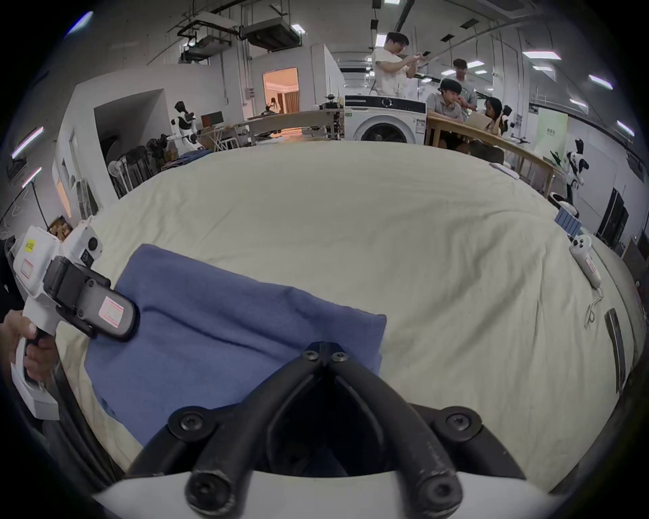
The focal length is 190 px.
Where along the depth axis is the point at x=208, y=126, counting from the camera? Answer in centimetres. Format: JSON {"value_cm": 355.9}
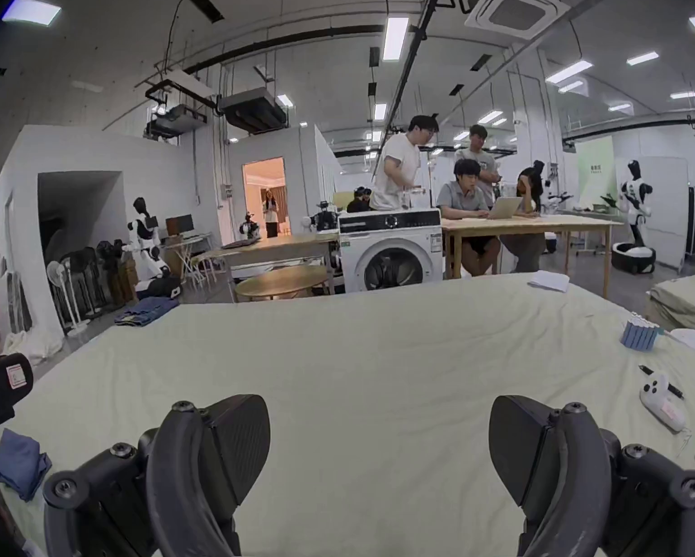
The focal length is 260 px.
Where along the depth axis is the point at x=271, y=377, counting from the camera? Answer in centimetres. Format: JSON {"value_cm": 50.0}
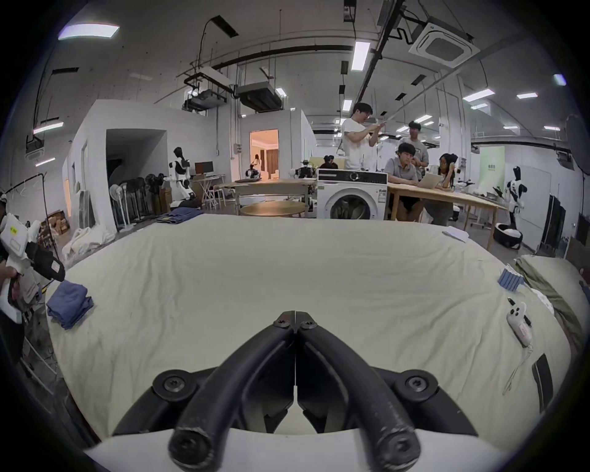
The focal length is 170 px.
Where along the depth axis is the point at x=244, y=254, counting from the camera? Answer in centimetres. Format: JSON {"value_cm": 55.8}
